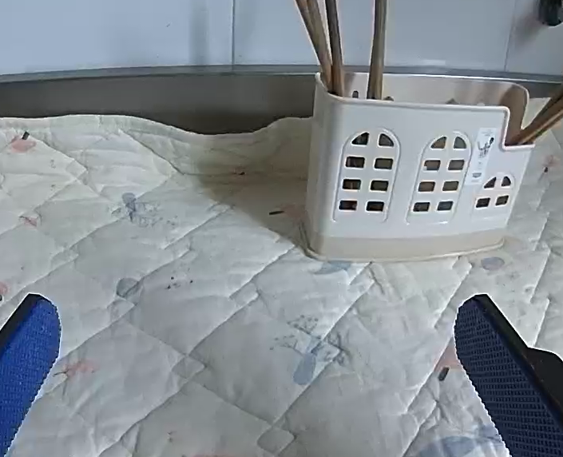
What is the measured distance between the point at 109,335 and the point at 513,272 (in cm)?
33.7

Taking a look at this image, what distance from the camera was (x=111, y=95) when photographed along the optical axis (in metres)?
0.45

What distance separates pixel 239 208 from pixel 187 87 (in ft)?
0.42

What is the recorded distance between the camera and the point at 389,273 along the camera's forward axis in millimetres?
402

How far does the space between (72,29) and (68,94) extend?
66mm

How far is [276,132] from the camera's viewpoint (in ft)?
1.57

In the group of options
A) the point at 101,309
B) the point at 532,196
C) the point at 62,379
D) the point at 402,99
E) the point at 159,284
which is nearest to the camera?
the point at 62,379

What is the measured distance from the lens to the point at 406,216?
1.298 ft

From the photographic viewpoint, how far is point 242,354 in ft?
1.06

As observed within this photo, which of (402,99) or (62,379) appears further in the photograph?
(402,99)

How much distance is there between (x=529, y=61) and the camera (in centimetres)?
53.8

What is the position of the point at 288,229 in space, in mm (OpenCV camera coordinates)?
(6, 1, 443)

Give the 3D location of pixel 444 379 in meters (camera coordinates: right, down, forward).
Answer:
(0.110, 0.105, 0.312)

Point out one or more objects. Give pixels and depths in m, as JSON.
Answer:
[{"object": "white plastic utensil holder", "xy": [414, 187], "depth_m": 0.379}, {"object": "quilted mat", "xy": [222, 363], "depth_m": 0.315}]

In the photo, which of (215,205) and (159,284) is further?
(215,205)

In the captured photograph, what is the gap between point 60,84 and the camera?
1.407ft

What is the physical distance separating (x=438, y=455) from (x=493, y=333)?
0.21m

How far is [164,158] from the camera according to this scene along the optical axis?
0.48 metres
